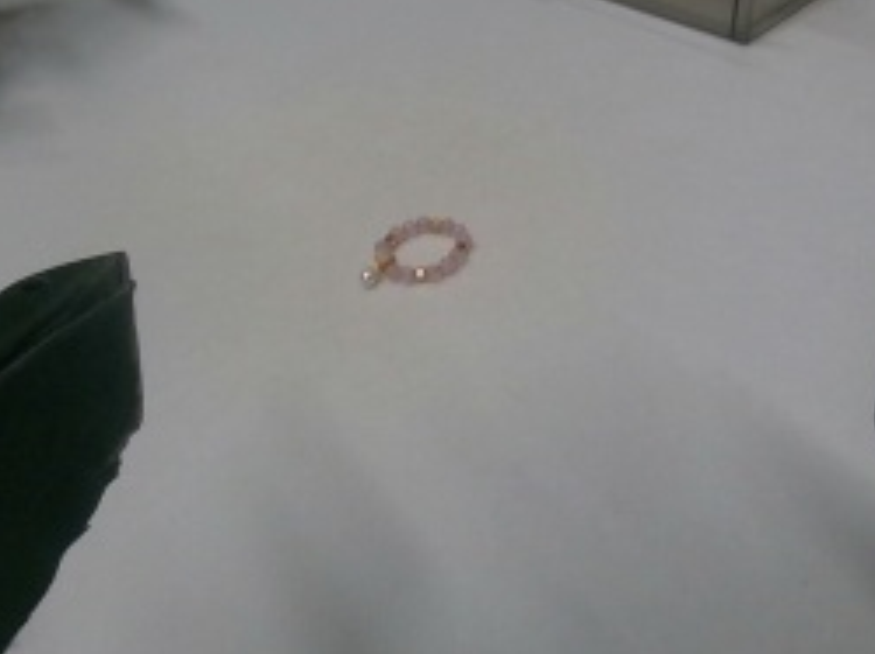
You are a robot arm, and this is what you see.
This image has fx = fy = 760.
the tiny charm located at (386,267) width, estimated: 27 millimeters.
